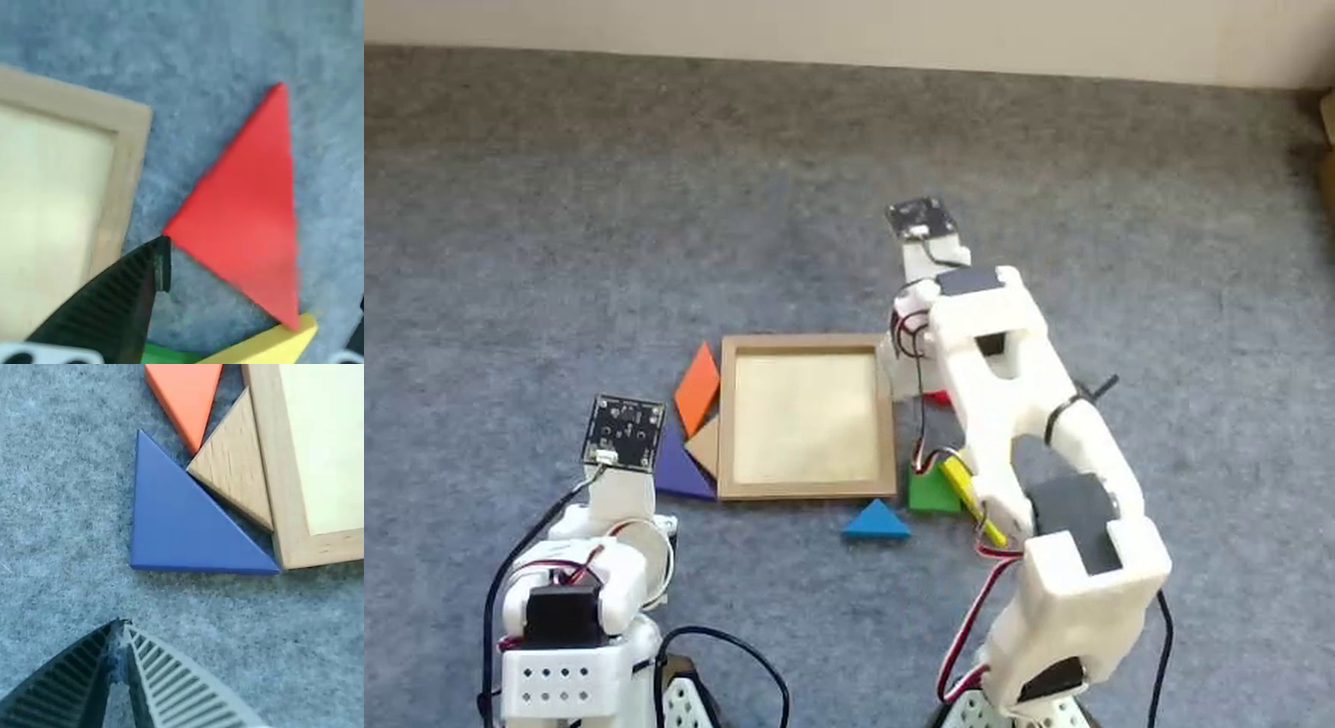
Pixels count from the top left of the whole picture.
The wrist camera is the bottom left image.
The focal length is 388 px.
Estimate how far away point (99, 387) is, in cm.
13.4
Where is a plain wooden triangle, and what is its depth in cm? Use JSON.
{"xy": [236, 460], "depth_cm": 12.0}
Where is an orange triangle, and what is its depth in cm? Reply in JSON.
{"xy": [185, 394], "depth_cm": 12.2}
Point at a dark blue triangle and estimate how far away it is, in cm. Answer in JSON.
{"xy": [182, 516], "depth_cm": 12.0}
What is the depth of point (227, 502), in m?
0.122
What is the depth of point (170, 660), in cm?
10.2
